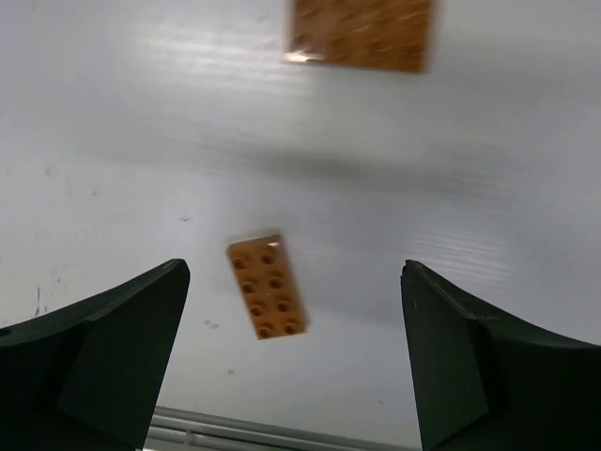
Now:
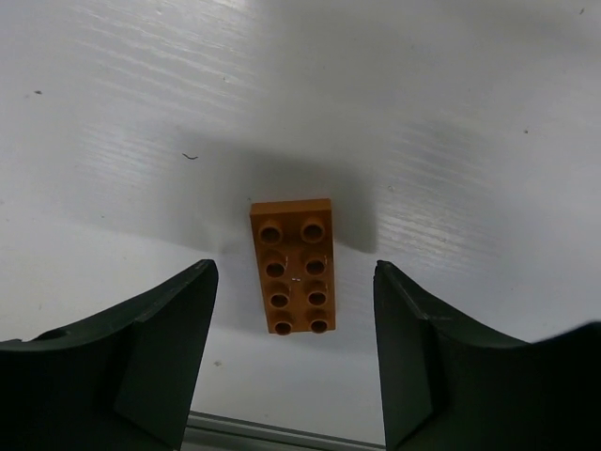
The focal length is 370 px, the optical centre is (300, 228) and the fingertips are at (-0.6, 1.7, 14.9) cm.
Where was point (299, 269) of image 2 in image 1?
[266, 286]
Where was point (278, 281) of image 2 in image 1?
[253, 297]
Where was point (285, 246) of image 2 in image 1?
[252, 270]
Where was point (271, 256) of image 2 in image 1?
[244, 278]
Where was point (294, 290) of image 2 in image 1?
[267, 303]
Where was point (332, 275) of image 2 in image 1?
[292, 289]
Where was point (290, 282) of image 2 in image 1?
[263, 297]
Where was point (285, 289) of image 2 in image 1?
[259, 302]
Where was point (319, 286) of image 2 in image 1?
[282, 297]
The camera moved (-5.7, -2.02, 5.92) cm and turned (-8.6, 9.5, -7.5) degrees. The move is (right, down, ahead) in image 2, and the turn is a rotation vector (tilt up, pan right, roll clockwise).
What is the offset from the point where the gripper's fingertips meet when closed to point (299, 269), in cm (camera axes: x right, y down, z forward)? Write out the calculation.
Same point in image 1: (266, 286)
Lens distortion: small
Without the rotation = (266, 286) rotated by (8.6, -9.5, 7.5) degrees = (200, 222)
Shift in x = 200 - 299 = -99 px
Pixels from centre = 200 - 300 = -100 px
Depth = (focal length * move right - pixels from centre * move ahead) / shift = (370 * (-5.7) - (-100) * 5.92) / (-99) = (-2109 - (-592)) / (-99) = -1517 / (-99) = 15.3 cm
Right of the camera = (x - centre x) * depth / focal length = (299 - 300) * 15.3 / 370 = 0.0 cm
Down from the camera = (y - centre y) * depth / focal length = (269 - 228) * 15.3 / 370 = 1.7 cm
From the fingertips = (right, down, depth) - fingertips = (0.0, 1.7, 15.3) - (-0.6, 1.7, 14.9) = (0.6, 0.0, 0.4) cm
Is that point where the fingertips would close? yes
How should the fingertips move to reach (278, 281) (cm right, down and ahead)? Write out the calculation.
Same point in image 1: (253, 297)
Lens distortion: small
Without the rotation = (253, 297) rotated by (8.6, -9.5, 7.5) degrees = (185, 231)
Shift in x = 185 - 278 = -93 px
Pixels from centre = 185 - 300 = -115 px
Depth = (focal length * move right - pixels from centre * move ahead) / shift = (370 * (-5.7) - (-115) * 5.92) / (-93) = (-2109 - (-680.8)) / (-93) = -1428.2 / (-93) = 15.4 cm
Right of the camera = (x - centre x) * depth / focal length = (278 - 300) * 15.4 / 370 = -0.9 cm
Down from the camera = (y - centre y) * depth / focal length = (281 - 228) * 15.4 / 370 = 2.2 cm
From the fingertips = (right, down, depth) - fingertips = (-0.9, 2.2, 15.4) - (-0.6, 1.7, 14.9) = (-0.3, 0.5, 0.5) cm
Is that point where the fingertips would close? yes
